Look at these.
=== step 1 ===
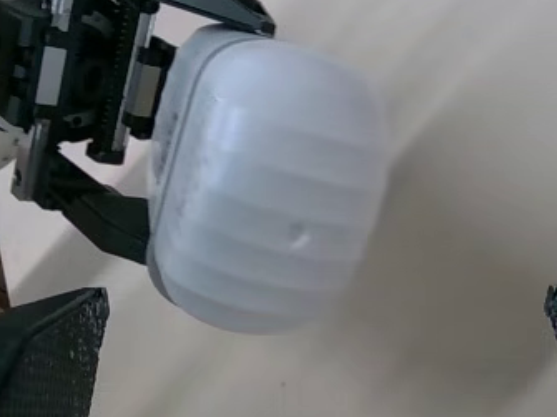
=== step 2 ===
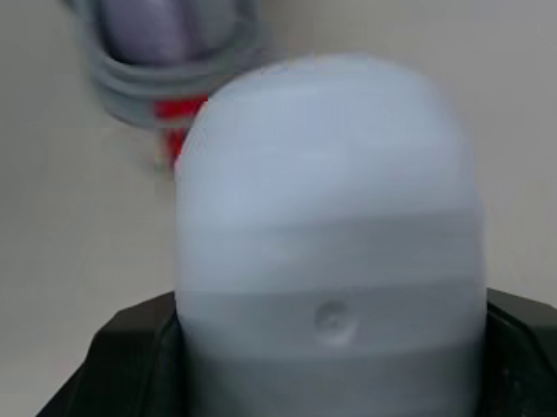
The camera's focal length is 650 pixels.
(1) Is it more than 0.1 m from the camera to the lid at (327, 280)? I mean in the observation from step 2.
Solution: no
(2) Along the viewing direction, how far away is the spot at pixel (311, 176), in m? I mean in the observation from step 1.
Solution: 0.139 m
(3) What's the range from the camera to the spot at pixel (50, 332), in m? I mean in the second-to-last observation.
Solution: 0.076 m
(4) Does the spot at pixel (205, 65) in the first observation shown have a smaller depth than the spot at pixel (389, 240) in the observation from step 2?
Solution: no
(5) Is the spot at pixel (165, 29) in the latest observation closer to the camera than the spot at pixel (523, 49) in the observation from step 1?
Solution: yes
